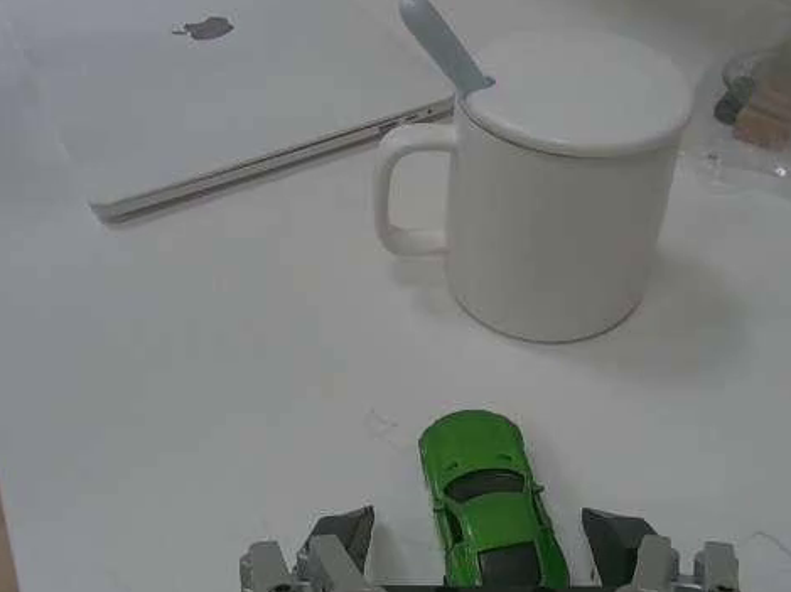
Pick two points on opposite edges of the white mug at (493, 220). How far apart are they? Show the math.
Real size ≈ 11.2 cm
Edges: (375, 215), (658, 228)
Size in pixels = sqrt((658 - 375)^2 + (228 - 215)^2) = 283 px
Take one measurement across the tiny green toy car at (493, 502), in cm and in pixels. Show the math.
Real size ≈ 3.6 cm
Edges: (434, 514), (540, 493)
Size in pixels = sqrt((540 - 434)^2 + (514 - 493)^2) = 108 px
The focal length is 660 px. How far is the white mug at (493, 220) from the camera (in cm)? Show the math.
Depth = focal length * real size / size in pixels = 660 * 11.2 / 283 = 26.1 cm
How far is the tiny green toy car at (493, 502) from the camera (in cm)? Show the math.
Depth = focal length * real size / size in pixels = 660 * 3.6 / 108 = 22.0 cm
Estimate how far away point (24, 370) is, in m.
0.272
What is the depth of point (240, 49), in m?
0.422
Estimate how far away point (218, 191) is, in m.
0.346
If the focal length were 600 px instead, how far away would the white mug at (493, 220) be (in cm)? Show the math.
Depth = focal length * real size / size in pixels = 600 * 11.2 / 283 = 23.7 cm
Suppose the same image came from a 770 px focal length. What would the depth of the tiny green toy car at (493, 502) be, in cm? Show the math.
Depth = focal length * real size / size in pixels = 770 * 3.6 / 108 = 25.7 cm
